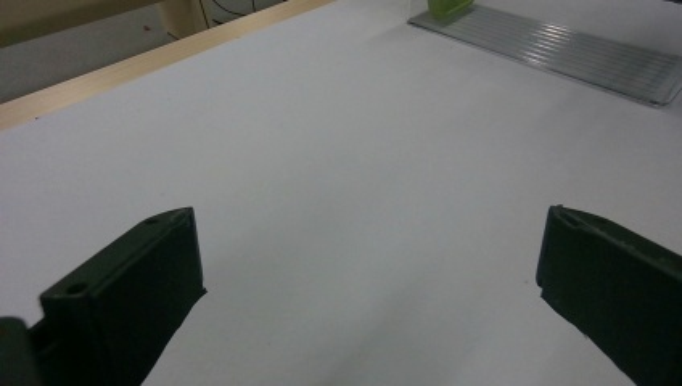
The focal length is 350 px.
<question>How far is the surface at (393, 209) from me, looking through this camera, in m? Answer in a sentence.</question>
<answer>Relative to the camera, the surface at (393, 209) sits at a depth of 0.217 m.</answer>
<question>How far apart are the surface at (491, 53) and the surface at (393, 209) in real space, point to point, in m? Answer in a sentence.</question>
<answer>From the surface at (491, 53) to the surface at (393, 209) it is 0.227 m.</answer>
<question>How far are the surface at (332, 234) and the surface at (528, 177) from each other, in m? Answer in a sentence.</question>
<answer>The distance of the surface at (332, 234) from the surface at (528, 177) is about 0.138 m.</answer>
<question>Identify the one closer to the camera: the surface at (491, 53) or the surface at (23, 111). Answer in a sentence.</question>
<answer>Comparing how far the surface at (491, 53) and the surface at (23, 111) are from the camera, the nearer is the surface at (23, 111).</answer>
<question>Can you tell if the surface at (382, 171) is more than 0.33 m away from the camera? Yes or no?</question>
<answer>no</answer>
